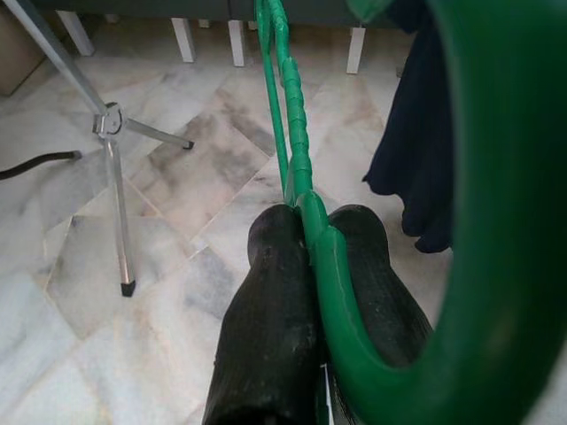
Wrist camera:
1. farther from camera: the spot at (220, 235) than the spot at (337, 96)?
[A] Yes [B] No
[B] No
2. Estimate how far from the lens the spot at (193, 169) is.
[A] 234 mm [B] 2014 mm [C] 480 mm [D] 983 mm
[D] 983 mm
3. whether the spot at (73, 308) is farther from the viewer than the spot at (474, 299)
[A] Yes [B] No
[A] Yes
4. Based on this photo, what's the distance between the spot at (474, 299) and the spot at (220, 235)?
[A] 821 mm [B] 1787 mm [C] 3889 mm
[A] 821 mm
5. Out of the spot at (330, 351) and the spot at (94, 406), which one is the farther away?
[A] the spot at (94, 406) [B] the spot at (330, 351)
[A] the spot at (94, 406)
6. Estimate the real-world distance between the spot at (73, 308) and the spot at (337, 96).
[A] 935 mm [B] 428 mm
[A] 935 mm
